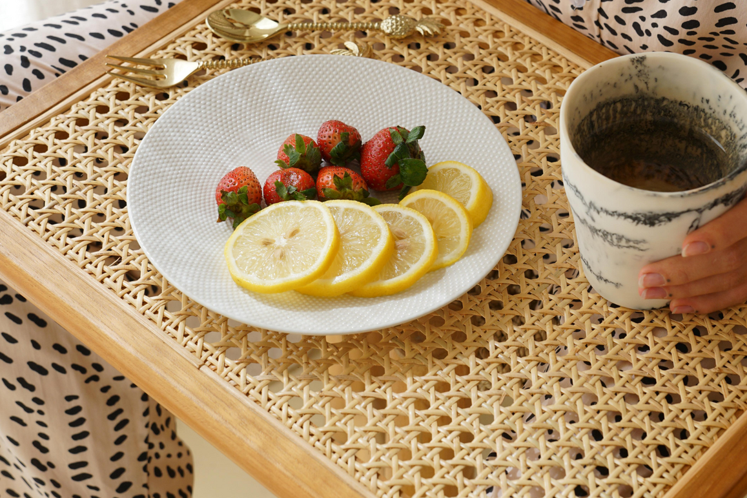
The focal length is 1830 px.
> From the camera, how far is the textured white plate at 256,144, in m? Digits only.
0.993
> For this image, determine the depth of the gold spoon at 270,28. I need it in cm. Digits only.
105.4
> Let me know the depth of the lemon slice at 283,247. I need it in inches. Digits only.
36.2
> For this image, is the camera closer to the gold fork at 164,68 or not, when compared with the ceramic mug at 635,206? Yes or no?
no
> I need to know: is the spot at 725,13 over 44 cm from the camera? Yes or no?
yes
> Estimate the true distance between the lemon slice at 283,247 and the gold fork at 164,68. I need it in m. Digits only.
0.162
